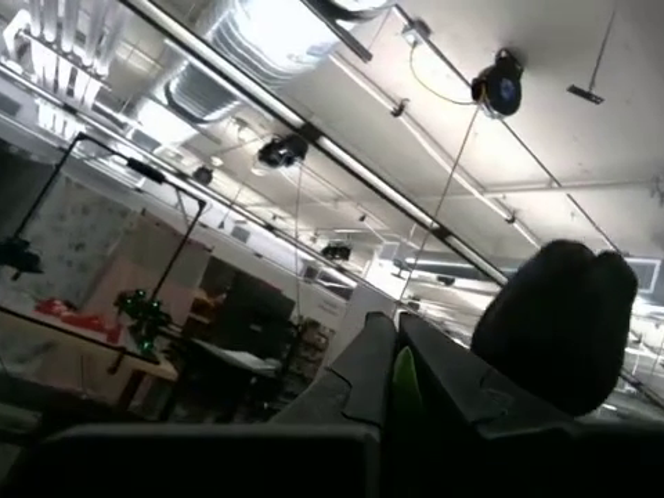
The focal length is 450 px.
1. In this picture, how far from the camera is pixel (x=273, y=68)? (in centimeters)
290.4
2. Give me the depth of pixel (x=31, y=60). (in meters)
4.464
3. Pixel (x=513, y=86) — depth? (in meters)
2.566
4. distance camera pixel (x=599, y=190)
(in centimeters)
311.5
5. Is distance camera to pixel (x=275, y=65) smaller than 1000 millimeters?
No
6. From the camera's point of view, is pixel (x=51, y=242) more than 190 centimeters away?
Yes
